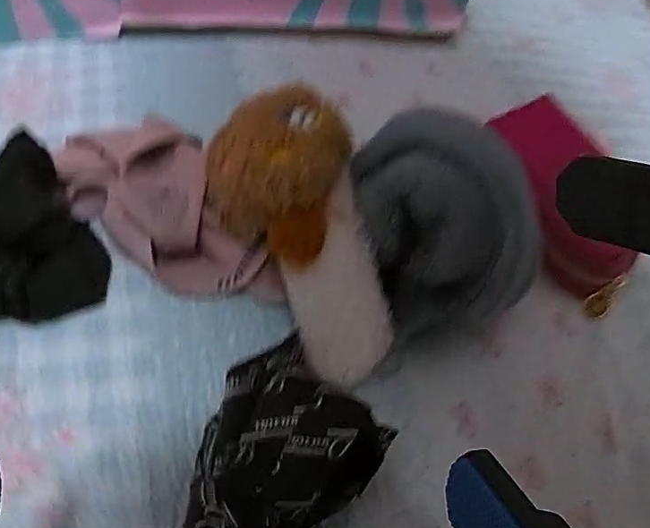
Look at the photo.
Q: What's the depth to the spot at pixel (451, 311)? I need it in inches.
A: 7.5
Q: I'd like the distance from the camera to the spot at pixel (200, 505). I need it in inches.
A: 5.8
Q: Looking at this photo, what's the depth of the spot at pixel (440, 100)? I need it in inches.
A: 12.8
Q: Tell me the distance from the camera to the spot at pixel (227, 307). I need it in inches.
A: 8.5
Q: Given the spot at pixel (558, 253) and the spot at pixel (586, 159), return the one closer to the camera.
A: spot at pixel (586, 159)
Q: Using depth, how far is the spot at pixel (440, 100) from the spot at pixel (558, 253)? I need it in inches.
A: 4.8
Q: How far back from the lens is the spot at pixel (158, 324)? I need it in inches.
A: 8.0
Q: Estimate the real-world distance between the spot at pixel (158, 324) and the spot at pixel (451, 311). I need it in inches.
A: 4.3
